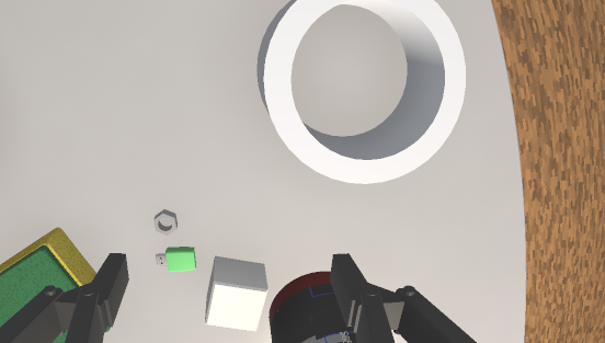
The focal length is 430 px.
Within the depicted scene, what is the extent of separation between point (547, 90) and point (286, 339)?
1296mm

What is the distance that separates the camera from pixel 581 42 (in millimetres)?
1176

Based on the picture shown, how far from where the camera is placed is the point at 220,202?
0.253 metres

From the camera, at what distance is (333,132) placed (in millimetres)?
251

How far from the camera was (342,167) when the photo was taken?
0.677ft

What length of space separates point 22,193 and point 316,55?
0.198 m

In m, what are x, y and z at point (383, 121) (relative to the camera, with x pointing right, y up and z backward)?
(0.048, 0.030, -0.254)

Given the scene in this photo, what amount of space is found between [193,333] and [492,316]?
0.237 m

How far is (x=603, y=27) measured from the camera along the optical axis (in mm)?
1174

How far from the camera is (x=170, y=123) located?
0.233 meters

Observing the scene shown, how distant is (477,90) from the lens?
0.845ft

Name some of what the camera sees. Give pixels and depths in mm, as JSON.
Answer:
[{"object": "sponge", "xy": [22, 286], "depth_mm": 215}, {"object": "block", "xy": [236, 294], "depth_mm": 238}, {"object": "plug", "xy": [178, 259], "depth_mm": 252}, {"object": "nut", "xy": [164, 228], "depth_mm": 249}]

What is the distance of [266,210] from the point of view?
0.259 metres

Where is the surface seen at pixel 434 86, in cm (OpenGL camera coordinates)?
(6.8, 4.3, -21.3)

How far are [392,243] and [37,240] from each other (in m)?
0.232
